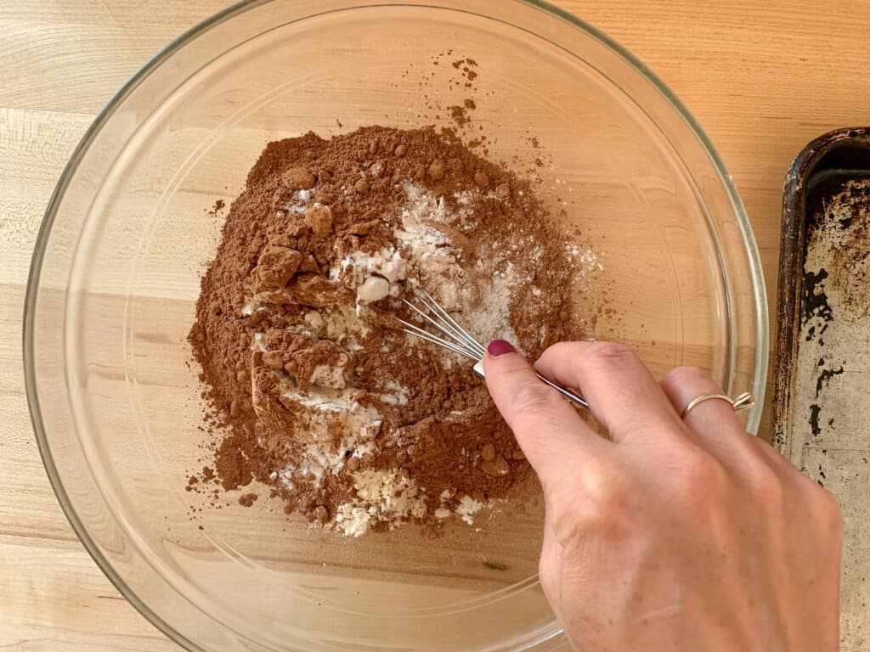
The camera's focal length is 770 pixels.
I'd like the distance from the camera to the metal whisk. Answer in cm. Answer: 25.7 cm.
Is it the point at <349, 415> or the gold ring that's farther from the camera? Answer: The point at <349, 415>.
Which sits in front relative to the camera, the point at <637, 429> or the point at <19, 484>? Answer: The point at <637, 429>.
What distance is the point at <743, 548> from the camera at (cm)? Answer: 19.9 cm.
Could you tell me how far apart the gold ring @ <731, 401> and the metal whisk @ <460, 338> really are (cm)? Answer: 8.7 cm.
